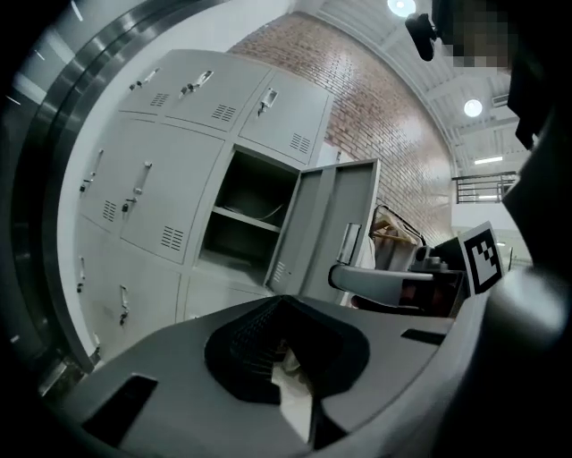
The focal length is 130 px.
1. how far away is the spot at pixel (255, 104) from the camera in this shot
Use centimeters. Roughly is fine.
38
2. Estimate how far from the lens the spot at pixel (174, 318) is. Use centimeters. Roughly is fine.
34
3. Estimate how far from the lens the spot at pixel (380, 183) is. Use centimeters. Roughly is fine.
114
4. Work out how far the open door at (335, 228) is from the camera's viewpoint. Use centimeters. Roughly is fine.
31
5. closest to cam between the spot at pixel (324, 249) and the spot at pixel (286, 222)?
spot at pixel (324, 249)
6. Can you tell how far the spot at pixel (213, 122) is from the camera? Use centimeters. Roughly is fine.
35
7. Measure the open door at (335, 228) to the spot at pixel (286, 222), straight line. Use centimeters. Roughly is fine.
18
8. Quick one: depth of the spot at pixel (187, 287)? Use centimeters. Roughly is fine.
36
